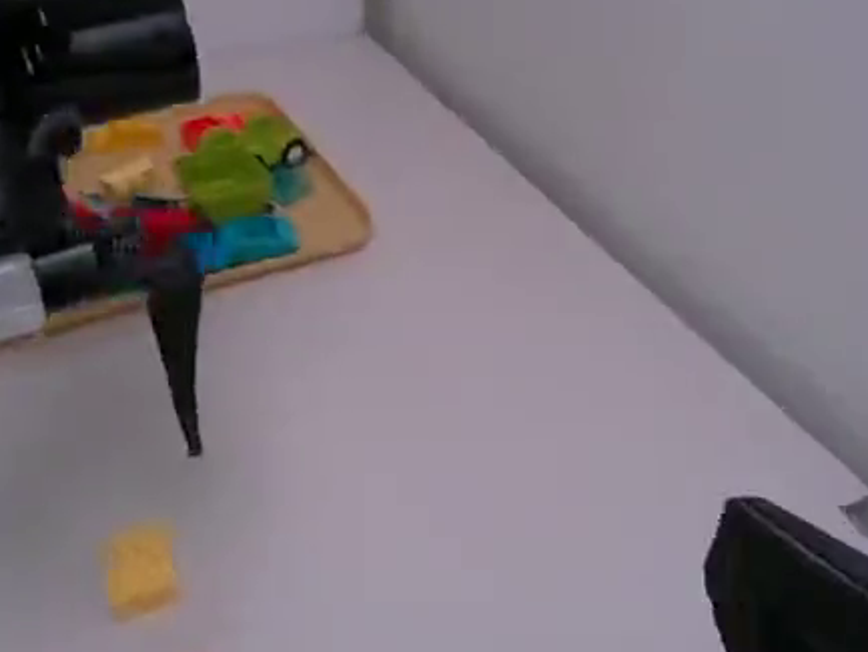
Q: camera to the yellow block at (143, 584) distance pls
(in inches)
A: The camera is 15.3in from the yellow block at (143, 584).
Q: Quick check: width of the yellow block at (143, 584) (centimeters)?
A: Around 3.3cm across.
